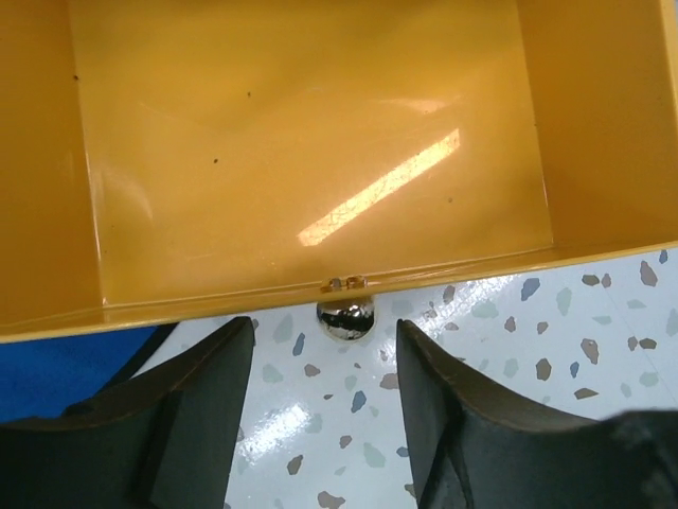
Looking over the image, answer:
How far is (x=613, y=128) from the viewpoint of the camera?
0.482 ft

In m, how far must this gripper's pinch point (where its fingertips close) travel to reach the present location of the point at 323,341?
0.144

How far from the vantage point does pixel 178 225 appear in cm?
17.9

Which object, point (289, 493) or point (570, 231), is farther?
point (289, 493)

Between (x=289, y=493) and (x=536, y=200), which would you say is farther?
(x=289, y=493)

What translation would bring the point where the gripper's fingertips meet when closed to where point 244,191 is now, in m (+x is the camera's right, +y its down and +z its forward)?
(-0.036, -0.054, 0.033)

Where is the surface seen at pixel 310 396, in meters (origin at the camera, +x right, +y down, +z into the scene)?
(-0.024, 0.096, 0.287)

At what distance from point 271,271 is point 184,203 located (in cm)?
4.8

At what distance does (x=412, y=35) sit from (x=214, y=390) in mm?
173

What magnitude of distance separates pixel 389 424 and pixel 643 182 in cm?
22.2

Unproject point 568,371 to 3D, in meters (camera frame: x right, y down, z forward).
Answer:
(0.165, 0.084, 0.303)

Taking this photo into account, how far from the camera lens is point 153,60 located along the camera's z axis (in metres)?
0.176

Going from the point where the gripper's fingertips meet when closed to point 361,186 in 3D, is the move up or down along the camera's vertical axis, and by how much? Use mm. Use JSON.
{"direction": "up", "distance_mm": 57}

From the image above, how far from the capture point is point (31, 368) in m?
0.267

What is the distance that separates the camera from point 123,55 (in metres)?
0.175

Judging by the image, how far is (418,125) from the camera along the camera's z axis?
0.190 m

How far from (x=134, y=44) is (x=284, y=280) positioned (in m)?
0.120

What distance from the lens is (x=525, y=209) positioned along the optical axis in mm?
190

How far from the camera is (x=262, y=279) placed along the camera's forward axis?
181 mm

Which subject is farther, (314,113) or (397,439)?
(397,439)

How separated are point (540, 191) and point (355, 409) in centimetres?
19.0

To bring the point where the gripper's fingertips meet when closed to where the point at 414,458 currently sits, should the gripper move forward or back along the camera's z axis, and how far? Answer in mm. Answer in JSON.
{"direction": "back", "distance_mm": 38}

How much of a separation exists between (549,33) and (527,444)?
0.605 feet

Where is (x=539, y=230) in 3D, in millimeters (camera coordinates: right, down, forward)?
(89, -13, 189)

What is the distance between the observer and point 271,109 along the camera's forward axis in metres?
0.183
